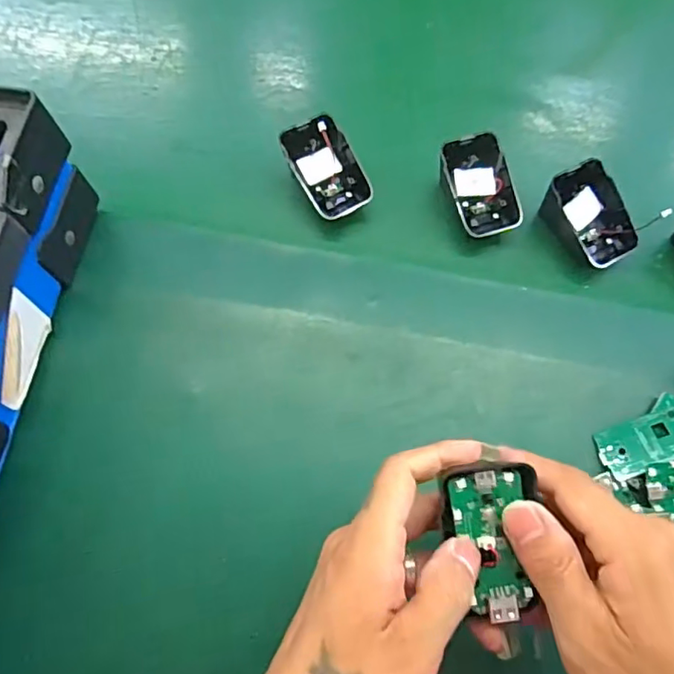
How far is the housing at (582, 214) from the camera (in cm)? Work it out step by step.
Endpoints: (558, 174), (616, 263)
True size ≈ 7.3 cm
Size in pixels = √((616 - 558)² + (263 - 174)²) = 106 px
Focal length ≈ 560 px
Depth = focal length · true size / size in pixels = 560 · 7.3 / 106 = 38.6 cm
